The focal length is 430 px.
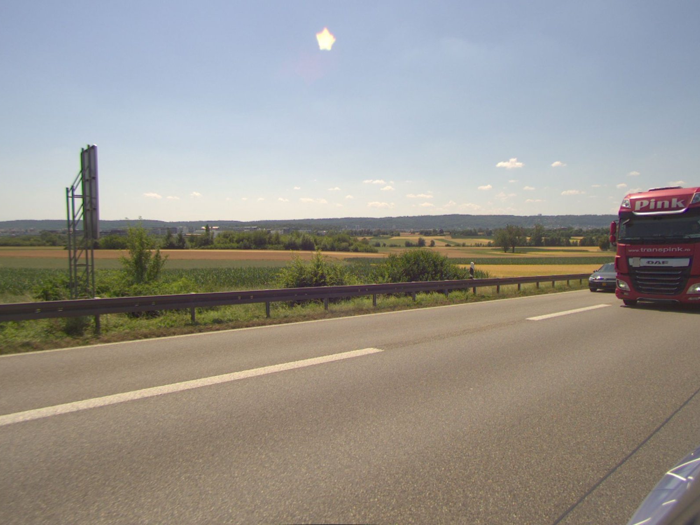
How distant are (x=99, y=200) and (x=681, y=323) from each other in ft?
44.6

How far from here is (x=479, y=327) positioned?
32.0ft

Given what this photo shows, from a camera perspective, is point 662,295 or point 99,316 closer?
point 99,316

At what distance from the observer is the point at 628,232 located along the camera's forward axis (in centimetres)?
1514

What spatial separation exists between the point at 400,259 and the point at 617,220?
8.95m

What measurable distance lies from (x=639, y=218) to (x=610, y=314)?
15.7 feet

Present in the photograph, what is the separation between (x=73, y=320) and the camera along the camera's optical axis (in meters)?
8.25

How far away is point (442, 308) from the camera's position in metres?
13.6

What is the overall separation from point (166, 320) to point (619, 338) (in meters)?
9.01

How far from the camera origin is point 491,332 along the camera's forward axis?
30.0 feet

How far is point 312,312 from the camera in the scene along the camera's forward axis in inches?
455

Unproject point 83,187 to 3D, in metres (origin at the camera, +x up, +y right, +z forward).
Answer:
(1.67, -6.18, 9.79)

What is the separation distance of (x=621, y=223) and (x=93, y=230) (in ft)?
53.3

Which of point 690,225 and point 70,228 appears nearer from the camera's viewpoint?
point 70,228

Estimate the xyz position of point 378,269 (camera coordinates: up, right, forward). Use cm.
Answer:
(-31, 133, 2094)

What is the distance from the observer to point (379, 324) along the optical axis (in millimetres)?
9974

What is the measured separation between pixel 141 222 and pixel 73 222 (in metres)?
3.60

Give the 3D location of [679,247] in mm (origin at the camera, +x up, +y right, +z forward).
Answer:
(436, 10086, 13763)

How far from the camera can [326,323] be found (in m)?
10.2

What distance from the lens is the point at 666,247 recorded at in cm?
1417

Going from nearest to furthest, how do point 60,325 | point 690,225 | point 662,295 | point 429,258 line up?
point 60,325 → point 662,295 → point 690,225 → point 429,258

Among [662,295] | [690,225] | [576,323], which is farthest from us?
[690,225]

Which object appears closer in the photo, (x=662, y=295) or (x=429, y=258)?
(x=662, y=295)
